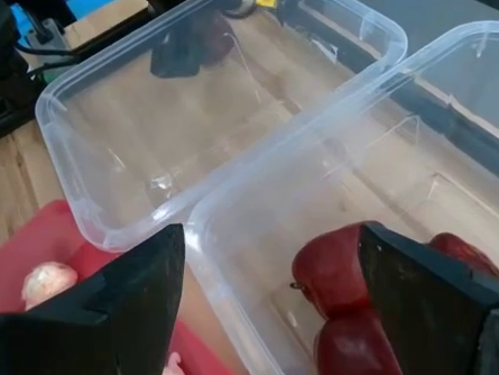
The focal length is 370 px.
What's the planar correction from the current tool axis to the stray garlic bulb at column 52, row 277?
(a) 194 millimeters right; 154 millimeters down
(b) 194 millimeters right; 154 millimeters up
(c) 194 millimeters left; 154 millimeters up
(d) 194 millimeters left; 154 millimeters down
(d)
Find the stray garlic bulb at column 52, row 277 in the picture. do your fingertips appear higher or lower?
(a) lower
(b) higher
(b)
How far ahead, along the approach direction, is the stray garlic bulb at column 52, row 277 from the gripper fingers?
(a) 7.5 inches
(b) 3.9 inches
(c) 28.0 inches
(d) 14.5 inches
(a)
